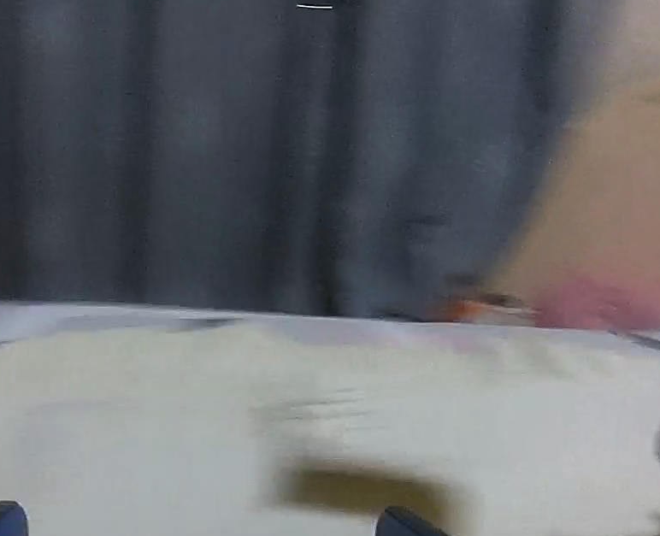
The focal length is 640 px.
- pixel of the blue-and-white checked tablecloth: Blue-and-white checked tablecloth not found.
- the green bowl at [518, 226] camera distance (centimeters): Not in frame.
- grey-blue curtain visible: Yes.
